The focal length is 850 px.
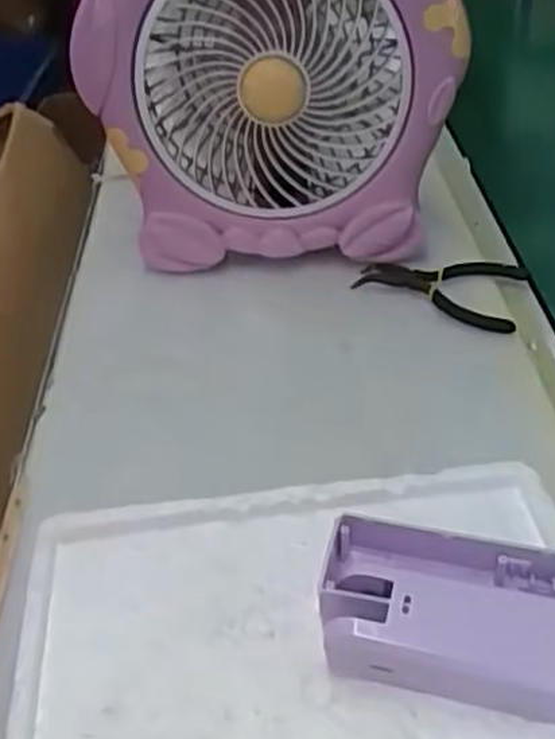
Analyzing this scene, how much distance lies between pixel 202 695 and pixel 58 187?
593mm

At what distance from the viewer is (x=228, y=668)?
1.213 ft

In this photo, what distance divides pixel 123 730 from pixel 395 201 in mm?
400

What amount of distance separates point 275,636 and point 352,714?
0.049m

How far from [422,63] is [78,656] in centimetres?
42.9

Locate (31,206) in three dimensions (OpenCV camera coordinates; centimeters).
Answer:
(-22.4, -14.9, 77.7)

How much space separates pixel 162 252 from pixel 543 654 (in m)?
0.398

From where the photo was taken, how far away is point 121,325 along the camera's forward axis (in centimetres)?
59.6

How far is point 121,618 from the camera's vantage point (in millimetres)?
392

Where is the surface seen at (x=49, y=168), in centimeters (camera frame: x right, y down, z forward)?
(-22.5, -19.8, 83.9)

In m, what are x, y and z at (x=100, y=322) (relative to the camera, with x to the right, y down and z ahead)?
(-0.123, -0.033, 0.596)

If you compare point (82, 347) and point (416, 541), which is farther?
point (82, 347)

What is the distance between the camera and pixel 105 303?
0.611 meters

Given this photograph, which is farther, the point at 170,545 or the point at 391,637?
the point at 170,545

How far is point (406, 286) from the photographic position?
60.1 centimetres

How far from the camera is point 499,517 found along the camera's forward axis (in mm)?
430

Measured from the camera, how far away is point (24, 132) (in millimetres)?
848

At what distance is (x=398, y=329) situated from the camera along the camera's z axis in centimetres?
57.4

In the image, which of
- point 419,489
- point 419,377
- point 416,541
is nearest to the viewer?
point 416,541

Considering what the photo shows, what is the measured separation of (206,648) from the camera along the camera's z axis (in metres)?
0.377

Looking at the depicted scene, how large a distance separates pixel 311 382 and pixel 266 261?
12.0 centimetres

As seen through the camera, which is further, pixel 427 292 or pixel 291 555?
pixel 427 292

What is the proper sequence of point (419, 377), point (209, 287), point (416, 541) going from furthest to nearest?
point (209, 287) → point (419, 377) → point (416, 541)
